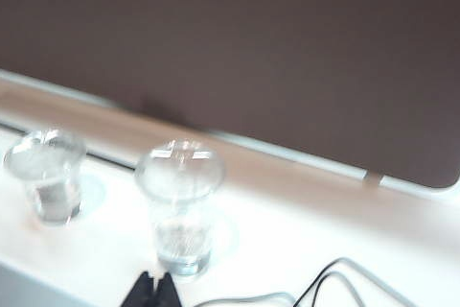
In camera coordinates, the taller cup at pixel (179, 203) has a depth of 42.5 cm.
